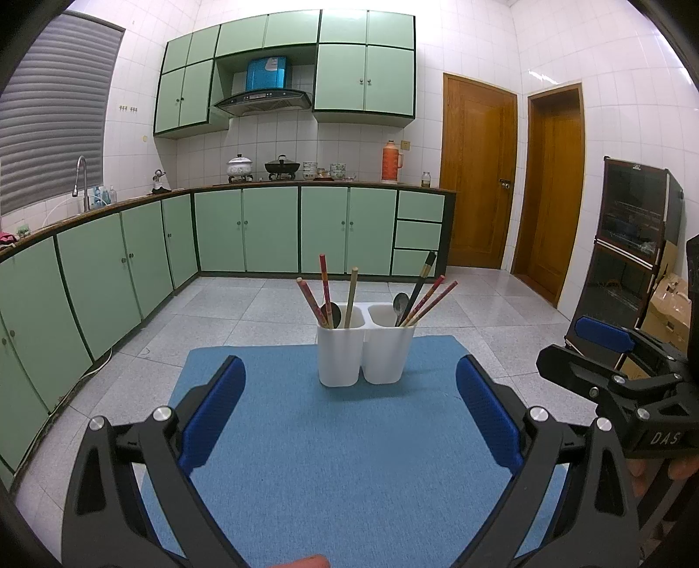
**Question:** Please tell me the depth of the spot at <320, 199> as seen from the camera. Reply in plain English.
**Answer:** From the lens, the spot at <320, 199> is about 6.3 feet away.

**Question:** please estimate depth for the spot at <225, 185>
Reply in plain English.
**Answer:** In this image, the depth of the spot at <225, 185> is roughly 6.1 feet.

**Question:** From the camera, how far is the spot at <340, 244>? Reply in plain English.
**Answer:** In camera coordinates, the spot at <340, 244> has a depth of 6.8 feet.

**Question:** What's the camera depth reading for the spot at <423, 486>? Reply in plain English.
**Answer:** The distance from the camera to the spot at <423, 486> comes out to 0.8 feet.

**Question:** Could you work out the distance between the spot at <575, 222> and the spot at <340, 244>? Reply in plain English.
**Answer:** The real-world distance between the spot at <575, 222> and the spot at <340, 244> is approximately 6.7 feet.

**Question:** What's the range from the camera to the spot at <291, 258>? Reply in plain English.
**Answer:** Looking through the camera, the spot at <291, 258> is about 6.9 feet away.

